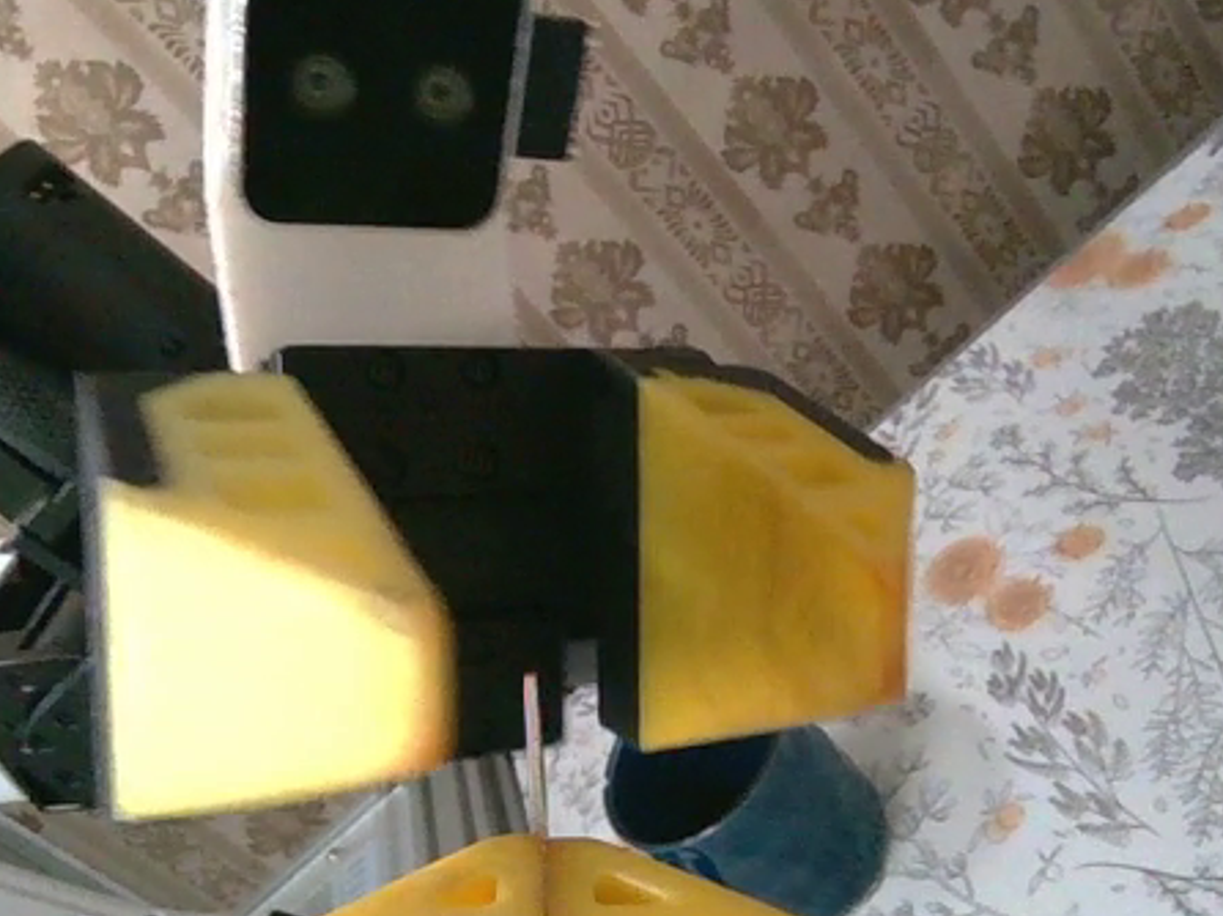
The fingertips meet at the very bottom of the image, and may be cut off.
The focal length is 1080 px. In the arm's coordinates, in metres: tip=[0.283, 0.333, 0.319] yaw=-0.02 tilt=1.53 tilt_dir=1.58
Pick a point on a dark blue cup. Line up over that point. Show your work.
Dark blue cup: pixel (730, 824)
Spot straight below the gripper: below the picture
Error right in the picture ~ -0.086 m
Error up in the picture ~ 0.222 m
Picture right, in the arm's axes = (cos(yaw), sin(yaw)) = (cos(-0.02), sin(-0.02)) = (1.000, -0.020)
Picture up, in the arm's axes = (-sin(yaw), cos(yaw)) = (0.020, 1.000)
Move = error right * picture right + error up * picture up = -0.086 * (1.000, -0.020) + 0.222 * (0.020, 1.000) = (-0.082, 0.224) m
Goal = tip + move = (0.283, 0.333) + (-0.082, 0.224) = (0.201, 0.557) m
Distance to move = sqrt((-0.082)**2 + 0.224**2) = 0.239 m
Lined up to begin with (within 0.02 m)? 0.239 >= 0.02, so no
